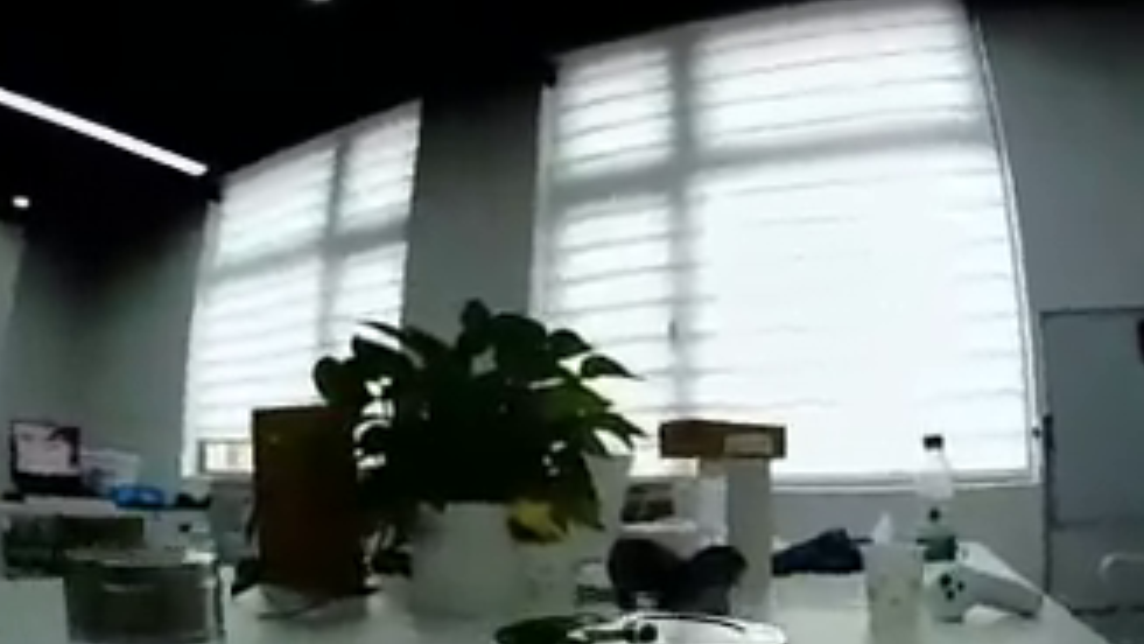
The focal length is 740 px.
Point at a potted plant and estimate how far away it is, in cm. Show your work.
Position in the image: (477, 428)
Opposite edges: (362, 495), (613, 407)
Span in pixels = √((613 - 362)² + (495 - 407)²) = 266 px
True span ≈ 30.5 cm
Distance = focal length × true span / span in pixels = 740 × 30.5 / 266 = 84.8 cm
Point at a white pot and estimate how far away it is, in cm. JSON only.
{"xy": [463, 547], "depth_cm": 77.6}
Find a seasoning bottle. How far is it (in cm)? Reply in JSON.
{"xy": [145, 603], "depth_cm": 17.2}
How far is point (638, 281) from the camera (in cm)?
258.4
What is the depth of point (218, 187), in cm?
367.7
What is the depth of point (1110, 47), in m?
1.919
